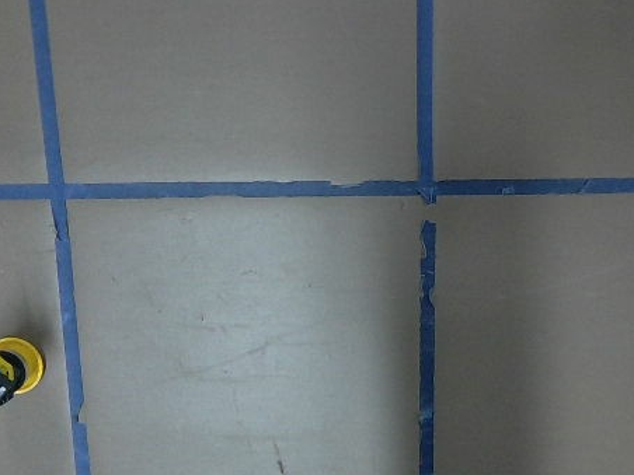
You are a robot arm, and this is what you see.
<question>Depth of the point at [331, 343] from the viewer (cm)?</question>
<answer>approx. 44.1 centimetres</answer>
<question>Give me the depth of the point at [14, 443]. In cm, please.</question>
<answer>approx. 46.5 centimetres</answer>
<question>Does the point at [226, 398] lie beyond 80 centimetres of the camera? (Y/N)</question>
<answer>N</answer>
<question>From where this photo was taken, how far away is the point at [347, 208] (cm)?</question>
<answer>approx. 42.7 centimetres</answer>
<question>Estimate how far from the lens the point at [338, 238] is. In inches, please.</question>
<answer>approx. 16.9 inches</answer>
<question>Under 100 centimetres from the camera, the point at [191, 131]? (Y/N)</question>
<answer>Y</answer>
